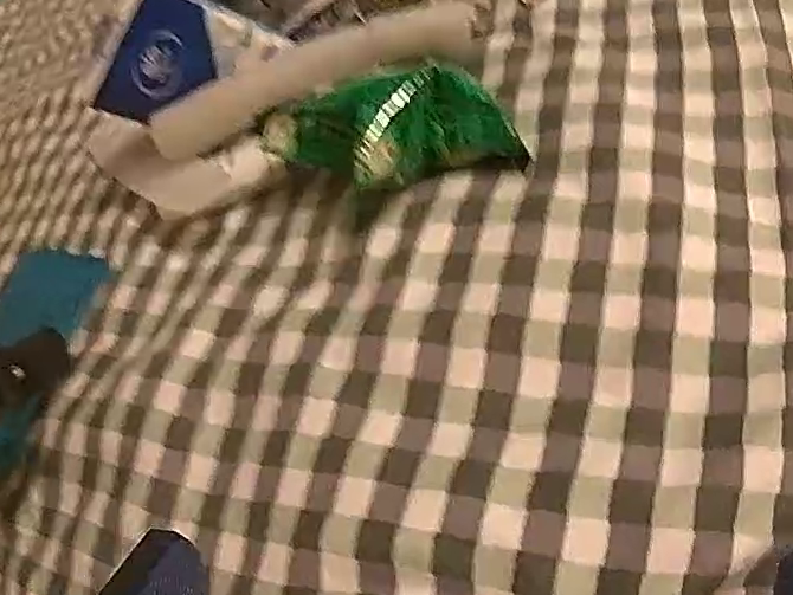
Operator: In image terms, which way, left or right, should the gripper shift to go from the pack over to the green packet at [403, 125]?
Robot: right
Operator: Would a rightward swipe starting at the pack, as seen by the camera, head toward the green packet at [403, 125]?
Robot: yes
Operator: If you pan a magnifier upward starting at the photo's bottom edge, which of the green packet at [403, 125] or the pack does it pass over first?
Robot: the pack
